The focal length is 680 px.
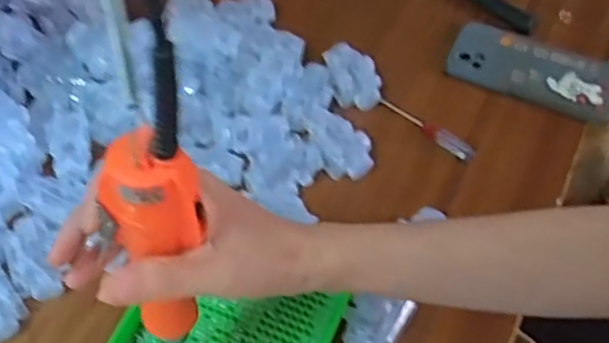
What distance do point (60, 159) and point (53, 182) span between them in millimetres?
21

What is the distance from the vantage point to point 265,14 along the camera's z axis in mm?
713

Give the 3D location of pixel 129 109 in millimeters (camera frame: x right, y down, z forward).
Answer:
(-160, -56, 618)

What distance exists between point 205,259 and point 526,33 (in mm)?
508

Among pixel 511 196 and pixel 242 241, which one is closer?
pixel 242 241

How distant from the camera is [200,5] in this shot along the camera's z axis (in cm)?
69.4

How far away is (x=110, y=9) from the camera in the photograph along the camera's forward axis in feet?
2.228

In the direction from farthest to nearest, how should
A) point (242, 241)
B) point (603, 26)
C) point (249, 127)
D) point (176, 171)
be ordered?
point (603, 26) > point (249, 127) > point (242, 241) > point (176, 171)

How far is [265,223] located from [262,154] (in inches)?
9.52

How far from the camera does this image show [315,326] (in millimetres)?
524

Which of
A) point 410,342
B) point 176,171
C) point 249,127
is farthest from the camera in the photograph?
point 249,127

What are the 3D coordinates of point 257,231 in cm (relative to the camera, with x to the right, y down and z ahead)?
(-2.5, 3.1, 35.7)

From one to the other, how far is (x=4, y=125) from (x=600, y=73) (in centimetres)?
54.8

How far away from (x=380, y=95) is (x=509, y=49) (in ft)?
0.464

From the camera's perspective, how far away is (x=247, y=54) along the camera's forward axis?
2.176 feet

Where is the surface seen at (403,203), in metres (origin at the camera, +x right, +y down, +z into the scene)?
(0.088, 0.029, 0.621)

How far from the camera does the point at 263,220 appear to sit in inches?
14.27

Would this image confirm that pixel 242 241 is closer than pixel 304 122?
Yes

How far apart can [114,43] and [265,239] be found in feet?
1.185

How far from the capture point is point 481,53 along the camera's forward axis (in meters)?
0.701

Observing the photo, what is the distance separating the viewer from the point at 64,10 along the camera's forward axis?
682 millimetres

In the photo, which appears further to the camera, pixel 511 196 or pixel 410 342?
pixel 511 196

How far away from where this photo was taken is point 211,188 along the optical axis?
0.351 m
